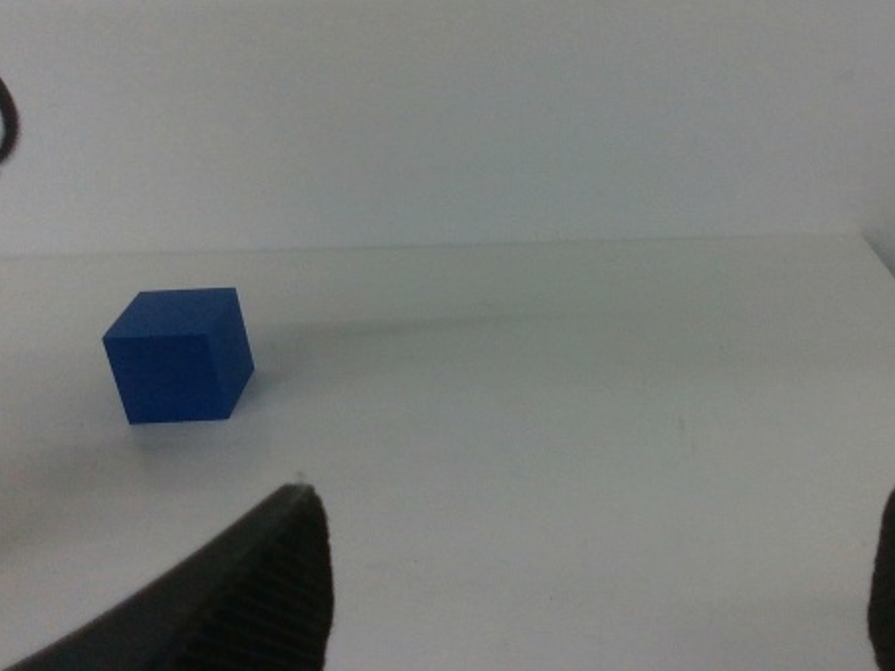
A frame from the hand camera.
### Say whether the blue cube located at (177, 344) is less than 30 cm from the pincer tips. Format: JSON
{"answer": false}

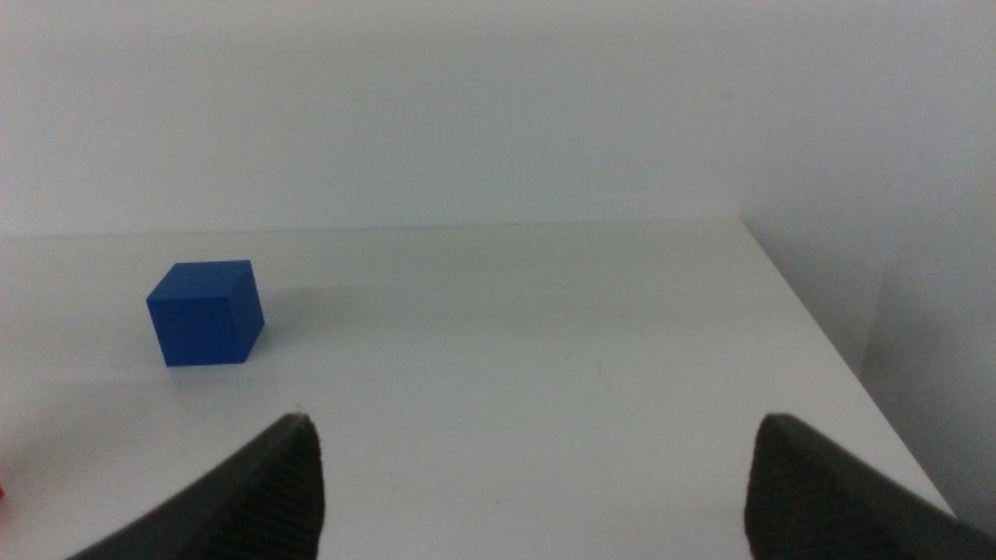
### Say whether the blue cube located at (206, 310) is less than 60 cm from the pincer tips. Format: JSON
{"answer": true}

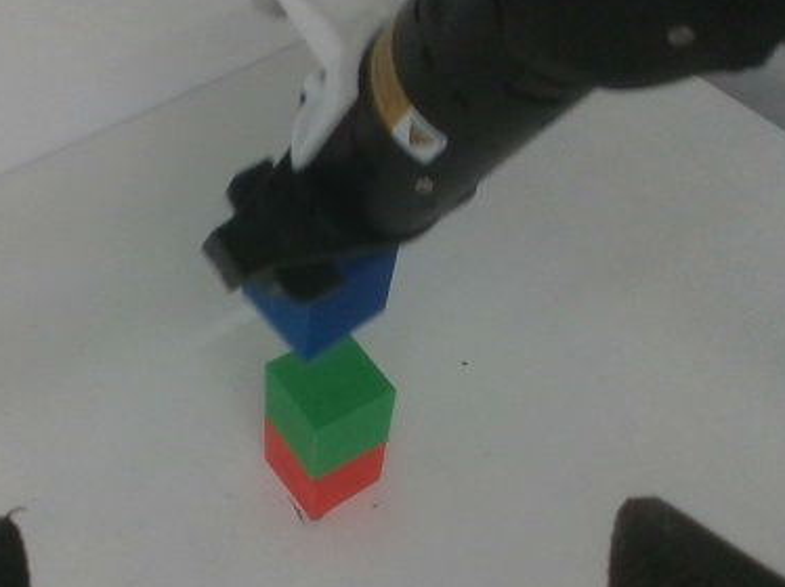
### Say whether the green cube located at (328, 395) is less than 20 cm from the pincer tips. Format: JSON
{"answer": false}

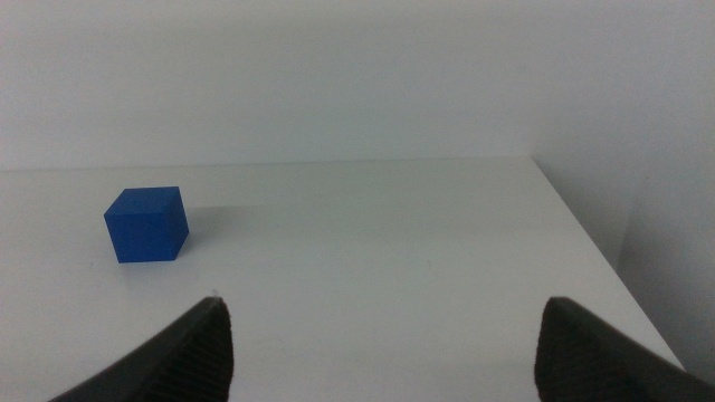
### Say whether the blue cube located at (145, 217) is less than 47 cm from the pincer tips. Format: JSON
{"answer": true}

